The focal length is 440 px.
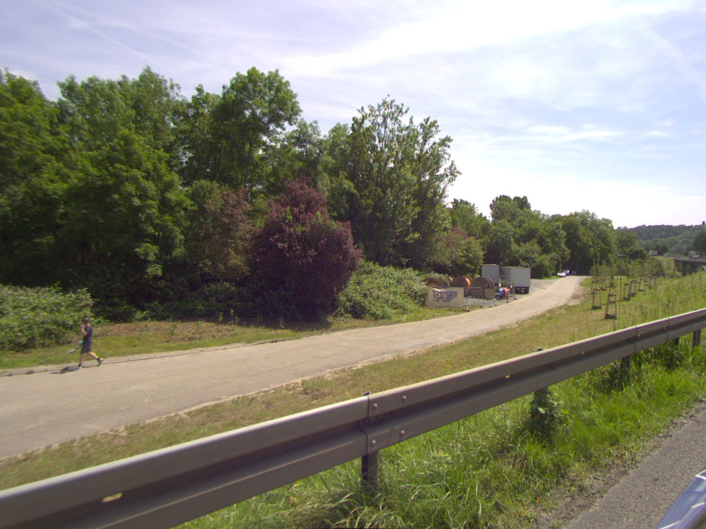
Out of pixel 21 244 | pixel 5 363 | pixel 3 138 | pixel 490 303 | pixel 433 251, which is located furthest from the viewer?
pixel 433 251

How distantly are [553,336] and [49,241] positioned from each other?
29.4 m

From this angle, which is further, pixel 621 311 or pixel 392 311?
pixel 621 311

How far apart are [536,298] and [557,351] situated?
29872 mm

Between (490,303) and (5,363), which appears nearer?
(5,363)

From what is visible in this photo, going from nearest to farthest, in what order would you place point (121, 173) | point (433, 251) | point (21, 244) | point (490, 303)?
point (121, 173), point (21, 244), point (490, 303), point (433, 251)

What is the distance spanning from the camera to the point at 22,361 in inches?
636

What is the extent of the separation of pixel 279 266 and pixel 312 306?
3914 mm

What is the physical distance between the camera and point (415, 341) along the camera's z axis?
22.5m

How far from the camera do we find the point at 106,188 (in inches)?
932

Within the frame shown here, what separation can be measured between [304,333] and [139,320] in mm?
9331

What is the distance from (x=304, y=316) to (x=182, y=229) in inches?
362

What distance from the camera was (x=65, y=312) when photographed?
19370 millimetres

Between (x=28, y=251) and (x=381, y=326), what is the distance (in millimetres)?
20824

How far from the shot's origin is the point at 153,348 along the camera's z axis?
736 inches

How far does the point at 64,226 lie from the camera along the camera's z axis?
23447 millimetres

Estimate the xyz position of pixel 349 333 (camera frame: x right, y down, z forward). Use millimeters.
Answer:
(-198, 3686, 24170)

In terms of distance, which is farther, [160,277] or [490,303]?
[490,303]

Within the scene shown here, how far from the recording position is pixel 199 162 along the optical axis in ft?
124

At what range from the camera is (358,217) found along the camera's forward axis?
42664mm

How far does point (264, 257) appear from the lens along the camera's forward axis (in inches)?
1051

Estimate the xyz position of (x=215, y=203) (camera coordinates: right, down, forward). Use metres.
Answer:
(-8.71, -3.74, 27.98)

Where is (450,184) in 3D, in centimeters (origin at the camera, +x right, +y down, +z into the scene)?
(1145, -905, 5090)
